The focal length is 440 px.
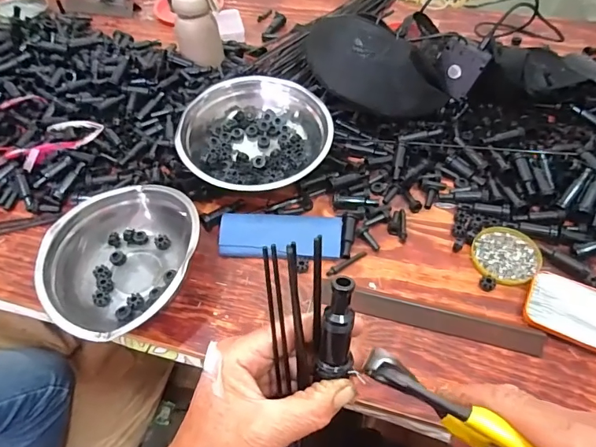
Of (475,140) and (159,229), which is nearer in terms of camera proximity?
(159,229)

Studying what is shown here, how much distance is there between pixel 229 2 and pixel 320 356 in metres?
1.024

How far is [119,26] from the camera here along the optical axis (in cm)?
103.5

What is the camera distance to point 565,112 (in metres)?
0.721

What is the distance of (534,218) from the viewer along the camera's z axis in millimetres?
593

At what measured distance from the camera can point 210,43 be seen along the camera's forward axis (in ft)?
2.731

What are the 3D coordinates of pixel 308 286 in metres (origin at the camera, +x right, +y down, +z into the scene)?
(0.013, 0.080, 0.557)

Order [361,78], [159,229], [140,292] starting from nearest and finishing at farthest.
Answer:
1. [140,292]
2. [159,229]
3. [361,78]

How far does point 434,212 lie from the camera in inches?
24.79

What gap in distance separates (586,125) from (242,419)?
737mm

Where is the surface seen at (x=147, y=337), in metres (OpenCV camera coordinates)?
(-0.183, 0.138, 0.535)

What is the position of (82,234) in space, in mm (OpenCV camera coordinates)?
(-273, 15, 559)

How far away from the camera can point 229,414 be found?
0.257m

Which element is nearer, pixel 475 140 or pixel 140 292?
pixel 140 292

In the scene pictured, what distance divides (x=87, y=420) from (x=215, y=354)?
98.6 centimetres

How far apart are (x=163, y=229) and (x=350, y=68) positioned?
1.234 ft

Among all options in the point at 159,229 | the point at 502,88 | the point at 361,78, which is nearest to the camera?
the point at 159,229

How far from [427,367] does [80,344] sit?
0.707 meters

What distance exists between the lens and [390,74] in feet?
2.234

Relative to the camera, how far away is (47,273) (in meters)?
0.523

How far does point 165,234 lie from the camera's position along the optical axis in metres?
0.613

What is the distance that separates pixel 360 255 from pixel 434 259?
0.322 ft

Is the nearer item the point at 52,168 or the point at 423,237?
the point at 423,237
